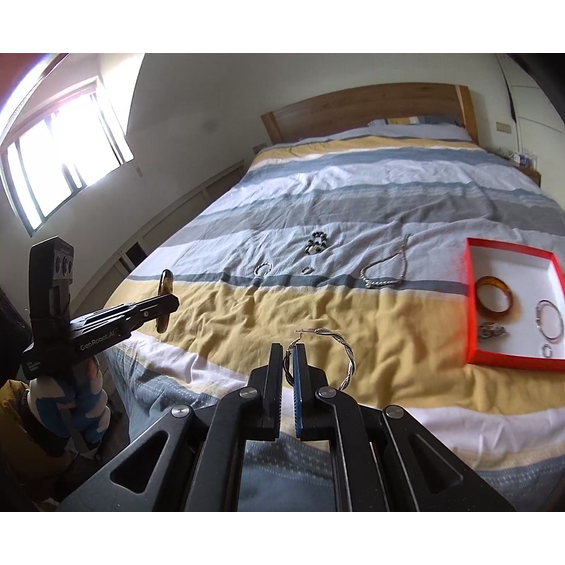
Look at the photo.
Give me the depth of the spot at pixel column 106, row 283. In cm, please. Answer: About 109.1cm
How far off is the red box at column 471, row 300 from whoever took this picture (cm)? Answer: About 20.8cm
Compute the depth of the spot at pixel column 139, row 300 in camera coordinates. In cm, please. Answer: About 56.7cm
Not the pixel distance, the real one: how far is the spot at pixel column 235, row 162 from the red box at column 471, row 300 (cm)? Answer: About 237.1cm
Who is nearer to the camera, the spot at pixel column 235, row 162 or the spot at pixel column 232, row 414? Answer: The spot at pixel column 232, row 414
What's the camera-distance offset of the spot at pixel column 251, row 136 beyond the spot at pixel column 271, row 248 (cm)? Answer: About 125.3cm
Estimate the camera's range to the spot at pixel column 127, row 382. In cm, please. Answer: About 38.2cm
